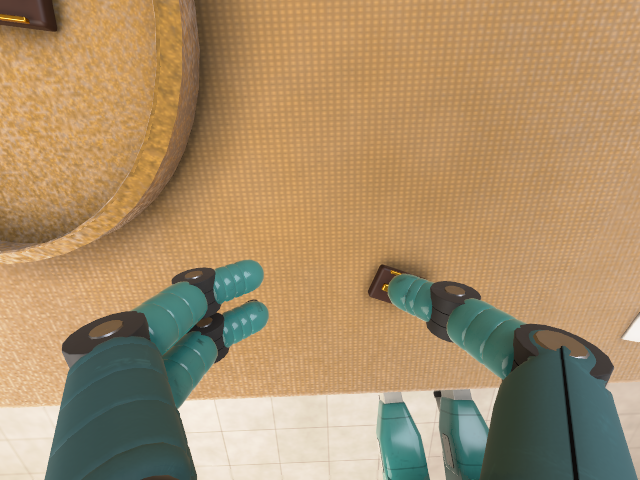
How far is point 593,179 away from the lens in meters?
0.22

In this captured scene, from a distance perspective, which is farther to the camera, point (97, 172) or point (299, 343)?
point (299, 343)

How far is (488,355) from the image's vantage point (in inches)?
3.00

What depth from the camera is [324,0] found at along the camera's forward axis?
0.17 metres

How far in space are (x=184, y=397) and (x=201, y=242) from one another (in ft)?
0.57

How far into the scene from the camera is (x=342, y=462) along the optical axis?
1.53 metres

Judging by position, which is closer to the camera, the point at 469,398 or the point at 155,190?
the point at 155,190

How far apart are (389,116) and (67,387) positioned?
0.23 metres

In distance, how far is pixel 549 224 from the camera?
231 mm

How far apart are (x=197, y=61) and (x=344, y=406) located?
164.0 centimetres

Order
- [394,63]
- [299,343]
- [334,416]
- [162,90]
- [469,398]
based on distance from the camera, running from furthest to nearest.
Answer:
[334,416] > [469,398] > [299,343] > [394,63] > [162,90]

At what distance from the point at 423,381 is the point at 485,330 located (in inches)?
10.55

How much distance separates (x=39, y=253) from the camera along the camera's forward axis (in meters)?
0.19

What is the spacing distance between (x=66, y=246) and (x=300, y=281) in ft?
0.64

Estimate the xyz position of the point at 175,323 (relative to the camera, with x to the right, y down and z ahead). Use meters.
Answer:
(-0.047, 0.027, 0.076)

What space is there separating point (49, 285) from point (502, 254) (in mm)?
464

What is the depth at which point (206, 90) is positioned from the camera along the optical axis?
0.19 meters

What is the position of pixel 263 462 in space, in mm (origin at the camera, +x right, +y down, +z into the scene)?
(-362, 1426, 1513)

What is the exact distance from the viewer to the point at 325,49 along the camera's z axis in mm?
183

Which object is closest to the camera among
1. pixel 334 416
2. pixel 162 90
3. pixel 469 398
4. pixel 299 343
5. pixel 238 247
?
pixel 162 90

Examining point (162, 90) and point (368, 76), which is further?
point (368, 76)

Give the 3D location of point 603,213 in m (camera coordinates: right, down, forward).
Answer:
(0.274, -0.026, 0.228)

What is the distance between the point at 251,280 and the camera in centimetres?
10.6
